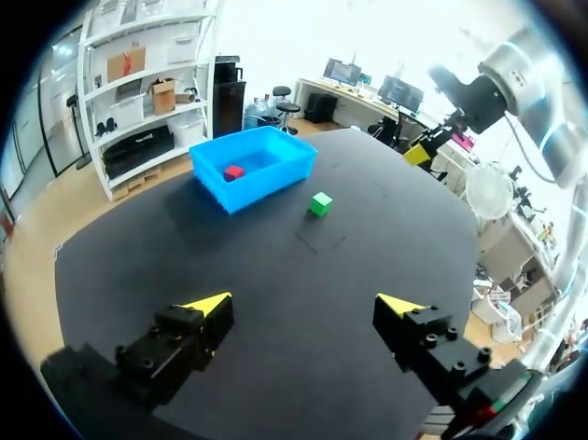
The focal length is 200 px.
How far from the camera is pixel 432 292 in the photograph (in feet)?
0.936

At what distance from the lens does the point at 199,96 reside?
138.4 centimetres

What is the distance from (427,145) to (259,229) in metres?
0.282

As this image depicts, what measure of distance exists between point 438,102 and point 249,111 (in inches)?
100.70

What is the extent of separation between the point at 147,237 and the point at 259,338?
0.252 meters

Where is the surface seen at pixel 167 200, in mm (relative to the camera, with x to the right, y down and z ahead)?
(-256, -40, 337)

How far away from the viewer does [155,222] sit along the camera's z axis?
29.8 centimetres

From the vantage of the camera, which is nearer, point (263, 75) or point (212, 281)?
point (212, 281)

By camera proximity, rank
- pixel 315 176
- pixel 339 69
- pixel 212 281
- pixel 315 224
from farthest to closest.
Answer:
1. pixel 339 69
2. pixel 315 176
3. pixel 315 224
4. pixel 212 281

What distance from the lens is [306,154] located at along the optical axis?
389mm

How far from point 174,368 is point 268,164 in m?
0.456

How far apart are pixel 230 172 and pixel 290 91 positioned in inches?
93.16

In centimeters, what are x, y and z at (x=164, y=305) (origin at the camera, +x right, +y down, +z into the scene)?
(-18.0, 11.5, 20.9)

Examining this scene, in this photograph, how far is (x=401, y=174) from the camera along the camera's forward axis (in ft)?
1.922

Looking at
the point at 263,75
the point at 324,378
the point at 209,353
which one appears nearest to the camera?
the point at 209,353

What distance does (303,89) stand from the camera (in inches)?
96.01

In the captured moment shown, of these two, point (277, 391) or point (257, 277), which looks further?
point (257, 277)

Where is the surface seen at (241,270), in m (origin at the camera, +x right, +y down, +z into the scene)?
(-0.076, 0.072, 0.267)

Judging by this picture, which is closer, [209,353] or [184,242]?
[209,353]

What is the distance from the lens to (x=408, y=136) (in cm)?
142.3

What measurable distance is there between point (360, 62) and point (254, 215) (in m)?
3.459

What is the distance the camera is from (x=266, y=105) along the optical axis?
2.053 m

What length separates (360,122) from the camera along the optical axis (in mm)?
2616
